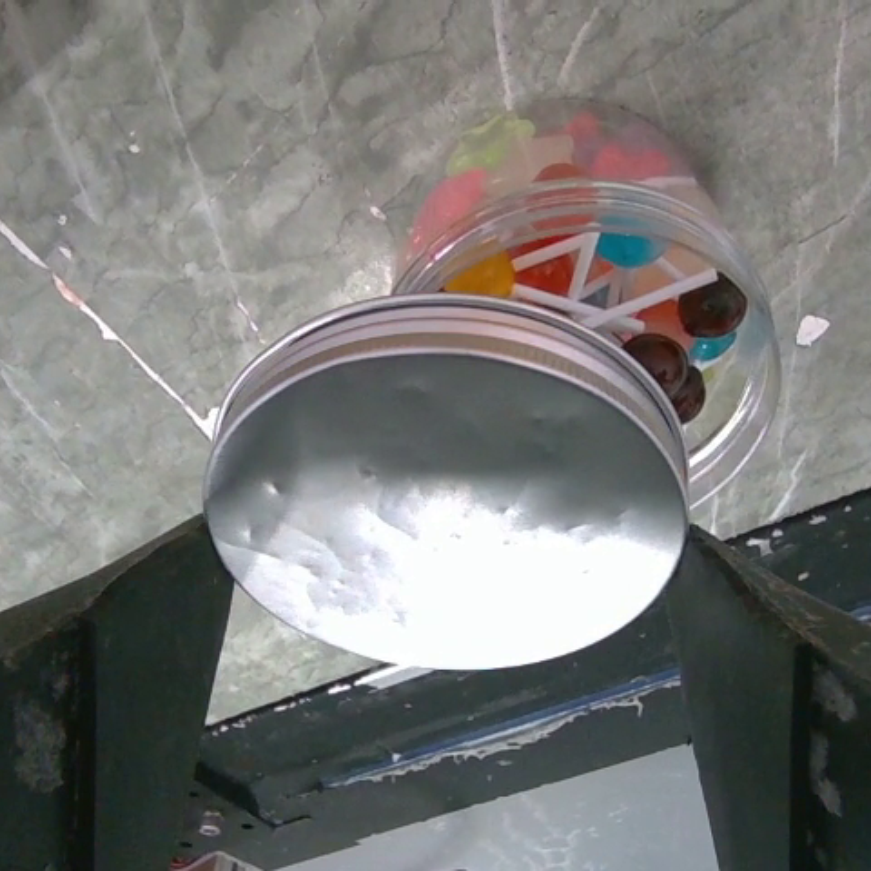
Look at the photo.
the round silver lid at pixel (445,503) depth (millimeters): 128
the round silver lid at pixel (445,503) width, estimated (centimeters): 8
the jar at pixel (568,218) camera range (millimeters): 144
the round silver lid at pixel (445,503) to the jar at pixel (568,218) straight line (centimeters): 6
